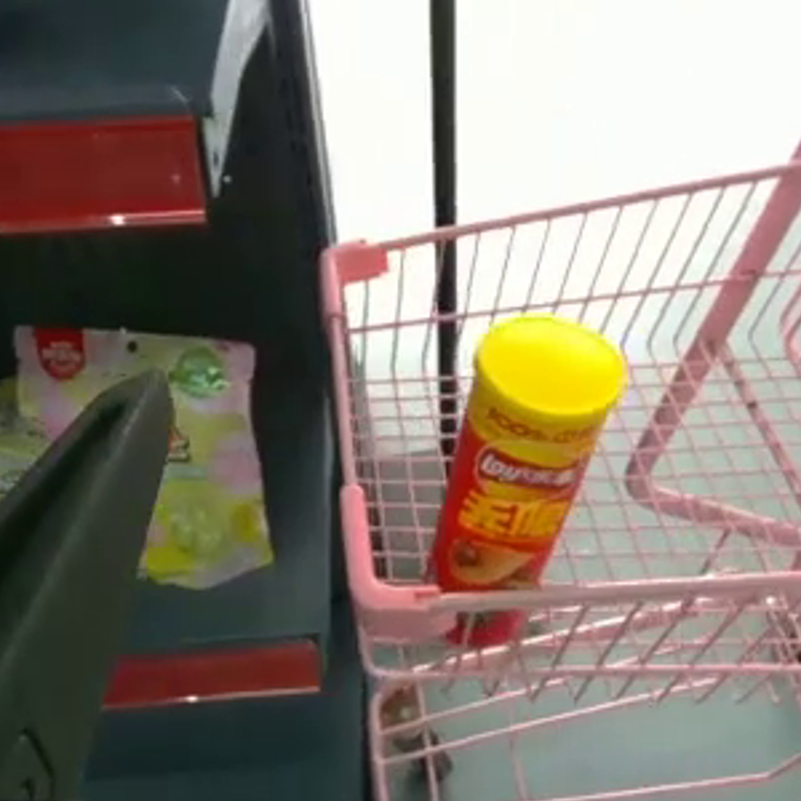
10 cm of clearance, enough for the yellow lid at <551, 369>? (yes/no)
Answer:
yes
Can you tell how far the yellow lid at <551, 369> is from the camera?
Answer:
Estimated at 15.7 in.
